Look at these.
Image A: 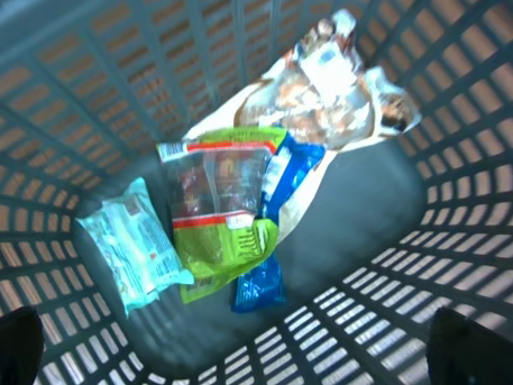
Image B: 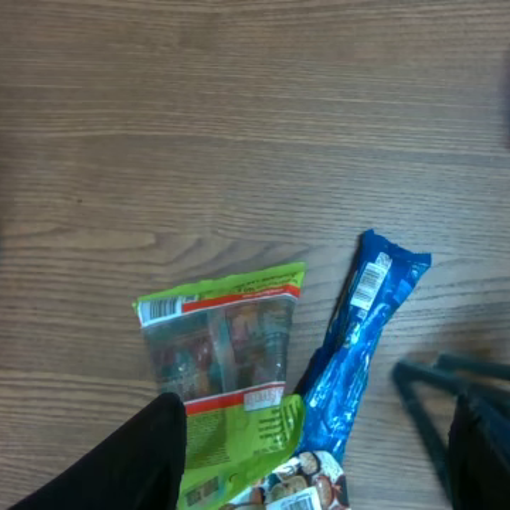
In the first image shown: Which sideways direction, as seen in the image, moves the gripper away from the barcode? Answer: right
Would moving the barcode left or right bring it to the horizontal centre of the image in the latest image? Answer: left
